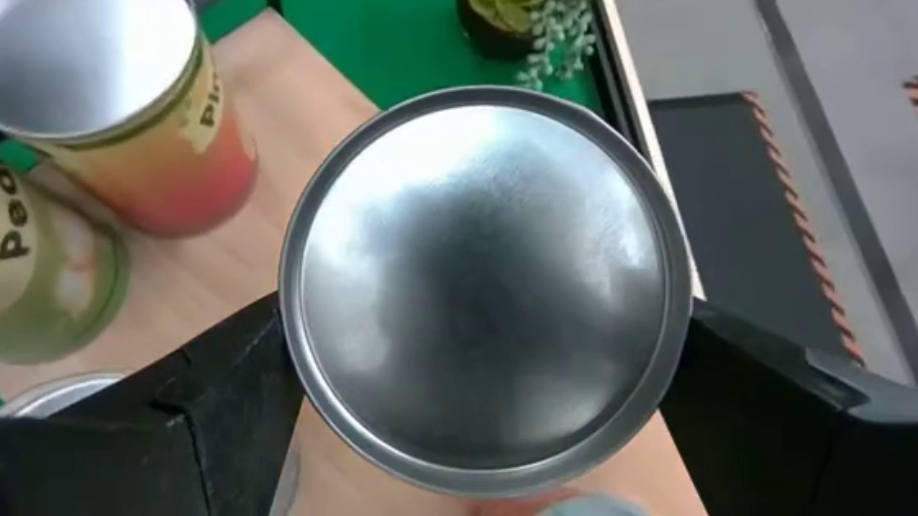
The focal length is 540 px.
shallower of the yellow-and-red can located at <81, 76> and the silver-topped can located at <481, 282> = the silver-topped can
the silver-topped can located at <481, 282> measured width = 2.6in
